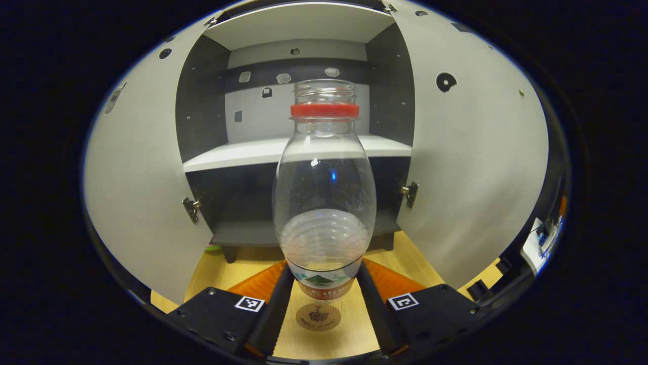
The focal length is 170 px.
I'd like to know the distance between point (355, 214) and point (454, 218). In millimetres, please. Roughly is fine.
208 millimeters

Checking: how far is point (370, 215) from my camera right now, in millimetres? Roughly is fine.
88 millimeters

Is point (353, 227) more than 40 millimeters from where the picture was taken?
Yep

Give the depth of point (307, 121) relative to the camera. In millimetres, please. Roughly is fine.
72 millimeters

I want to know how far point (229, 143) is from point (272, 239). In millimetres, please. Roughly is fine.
375 millimeters

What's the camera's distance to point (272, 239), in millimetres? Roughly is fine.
306 millimeters

